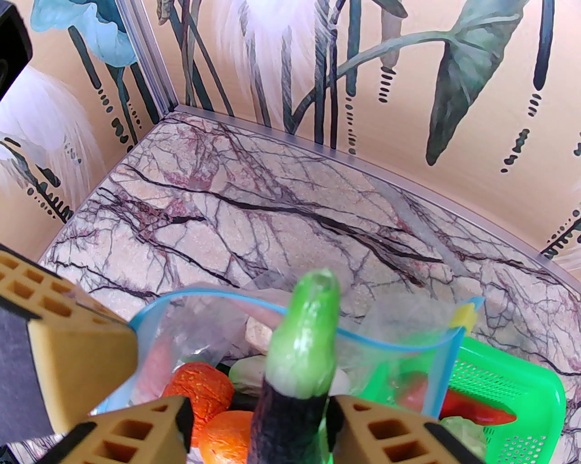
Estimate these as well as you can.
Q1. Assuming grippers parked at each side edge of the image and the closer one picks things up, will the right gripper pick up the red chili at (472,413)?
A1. yes

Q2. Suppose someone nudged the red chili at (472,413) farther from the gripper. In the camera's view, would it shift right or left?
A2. right

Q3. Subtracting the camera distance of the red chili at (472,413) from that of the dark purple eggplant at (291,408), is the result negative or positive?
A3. negative

